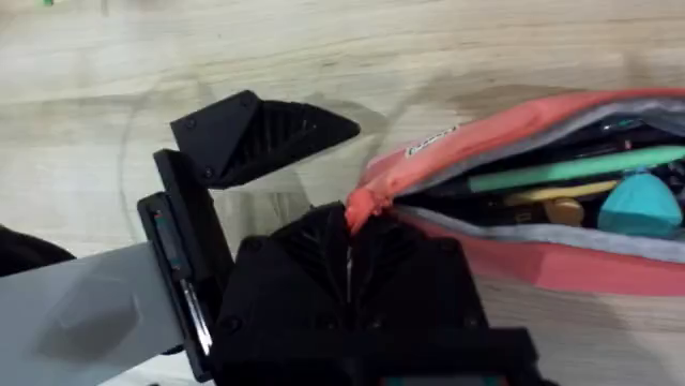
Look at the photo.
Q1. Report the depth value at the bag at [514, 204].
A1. 9.8 inches

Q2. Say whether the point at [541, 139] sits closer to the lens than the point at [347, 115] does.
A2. Yep

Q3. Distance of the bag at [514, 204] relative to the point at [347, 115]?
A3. 5.4 inches

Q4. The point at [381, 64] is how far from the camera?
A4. 11.5 inches

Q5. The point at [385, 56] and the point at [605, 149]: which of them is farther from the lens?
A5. The point at [385, 56]

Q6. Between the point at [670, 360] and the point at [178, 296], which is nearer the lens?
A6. The point at [178, 296]

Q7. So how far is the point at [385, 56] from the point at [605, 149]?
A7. 6.2 inches

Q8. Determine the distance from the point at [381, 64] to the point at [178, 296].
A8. 8.2 inches

